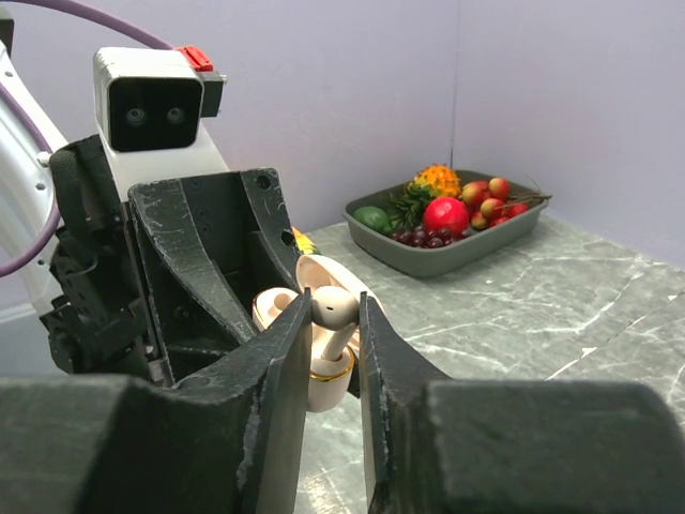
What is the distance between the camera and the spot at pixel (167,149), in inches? 8.4 in.
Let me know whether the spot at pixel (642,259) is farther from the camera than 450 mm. Yes.
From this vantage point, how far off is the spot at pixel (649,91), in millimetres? 620 mm.
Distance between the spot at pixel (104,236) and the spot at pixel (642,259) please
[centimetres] 76.7 cm.
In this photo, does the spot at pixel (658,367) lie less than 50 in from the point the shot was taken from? Yes.
